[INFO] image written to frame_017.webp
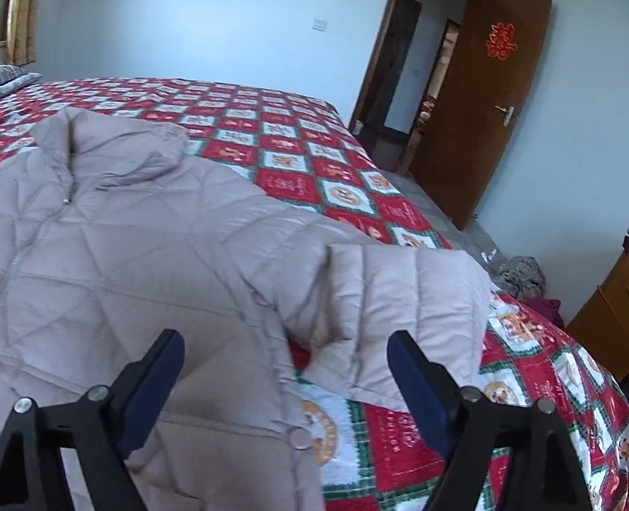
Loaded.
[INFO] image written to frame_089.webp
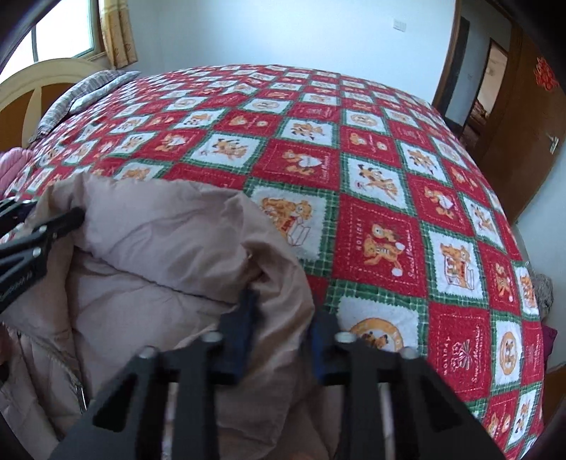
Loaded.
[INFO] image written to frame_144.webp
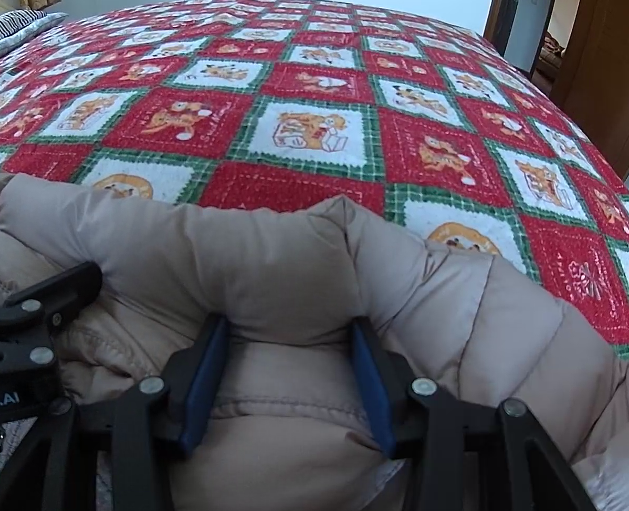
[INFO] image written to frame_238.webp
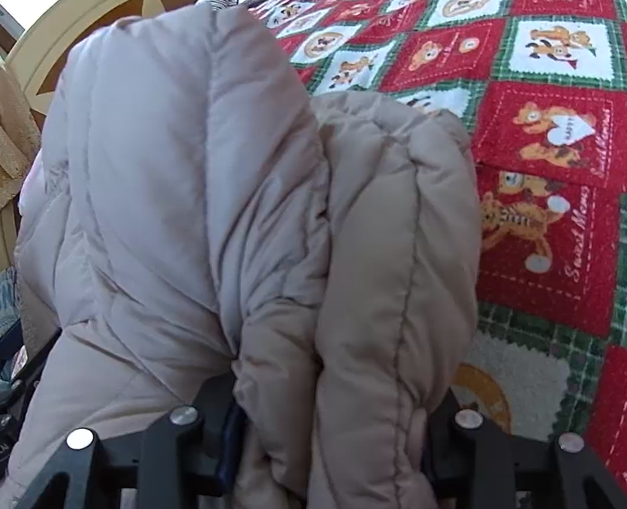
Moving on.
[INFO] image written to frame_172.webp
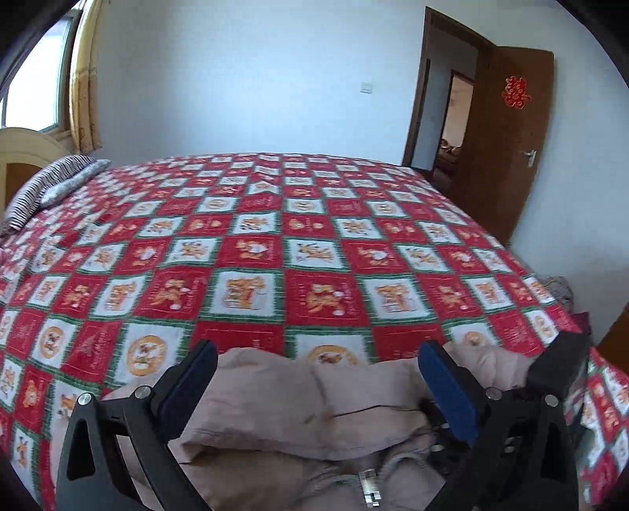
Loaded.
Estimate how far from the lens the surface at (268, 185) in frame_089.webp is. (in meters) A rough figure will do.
Close to 0.22 m.
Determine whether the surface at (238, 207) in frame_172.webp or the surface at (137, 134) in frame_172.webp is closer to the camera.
The surface at (238, 207) in frame_172.webp.
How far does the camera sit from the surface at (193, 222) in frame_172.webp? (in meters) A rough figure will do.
Depth: 0.42 m.
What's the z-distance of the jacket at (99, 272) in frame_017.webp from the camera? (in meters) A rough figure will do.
Maybe 0.19 m.
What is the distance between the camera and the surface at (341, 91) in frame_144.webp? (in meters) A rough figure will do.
Approximately 0.26 m.
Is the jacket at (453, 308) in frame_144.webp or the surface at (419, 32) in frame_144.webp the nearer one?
I'd say the jacket at (453, 308) in frame_144.webp.
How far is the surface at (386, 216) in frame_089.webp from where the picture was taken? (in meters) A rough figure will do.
Maybe 0.20 m.
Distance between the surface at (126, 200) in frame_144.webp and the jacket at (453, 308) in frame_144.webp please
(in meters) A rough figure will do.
I get 0.13 m.
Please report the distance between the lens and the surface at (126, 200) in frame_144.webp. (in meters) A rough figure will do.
I'd estimate 0.12 m.
